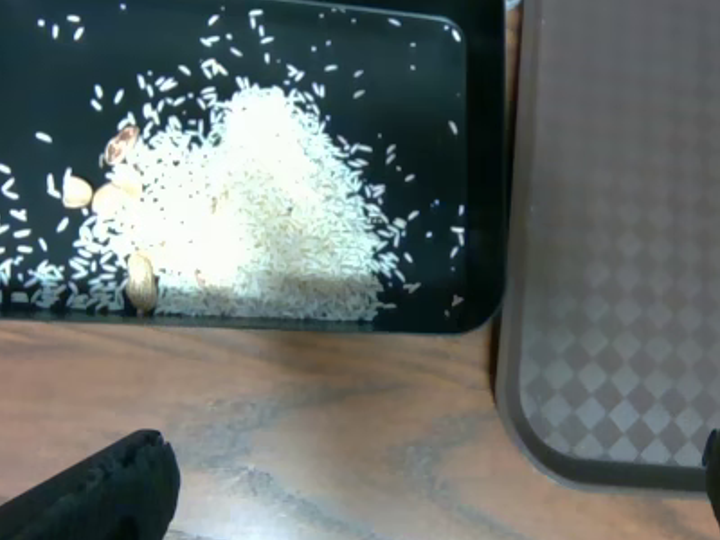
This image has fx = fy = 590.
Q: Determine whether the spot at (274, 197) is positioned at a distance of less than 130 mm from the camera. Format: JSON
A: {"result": false}
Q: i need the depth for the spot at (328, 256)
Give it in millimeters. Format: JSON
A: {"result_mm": 280}
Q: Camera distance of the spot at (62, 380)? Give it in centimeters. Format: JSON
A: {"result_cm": 27.5}
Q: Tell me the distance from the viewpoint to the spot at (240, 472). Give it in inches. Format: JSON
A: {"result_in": 10.7}
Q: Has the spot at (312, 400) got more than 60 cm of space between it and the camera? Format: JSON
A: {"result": false}
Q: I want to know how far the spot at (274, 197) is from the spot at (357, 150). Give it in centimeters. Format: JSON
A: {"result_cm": 4.9}
